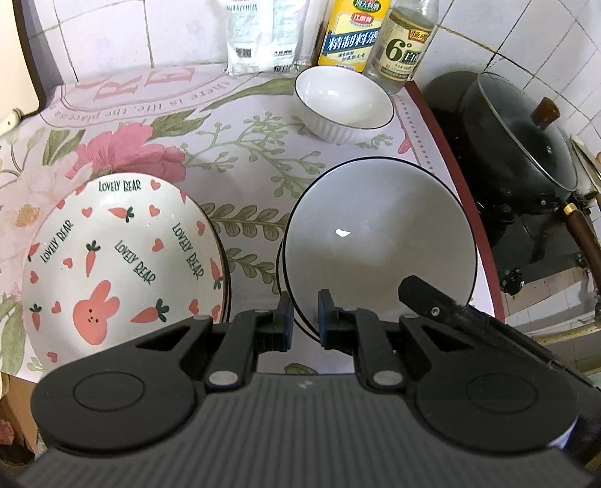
The spot at (373,186) is it farther from camera than the spot at (156,80)? No.
From the camera's point of view, which is nearer: the spot at (212,140) or the spot at (460,148)? The spot at (212,140).
Please determine how far apart the spot at (486,47) and the spot at (156,80) are. Around 57.1 centimeters.
If I'm looking through this camera, how far away is the spot at (400,218)? Around 19.0 centimeters.
Depth estimate for the spot at (486,47), please. Around 35.3 centimeters.
I need the actual distance from the spot at (460,148) to the spot at (333,272), not the on-screen one. Around 33.7 centimeters.
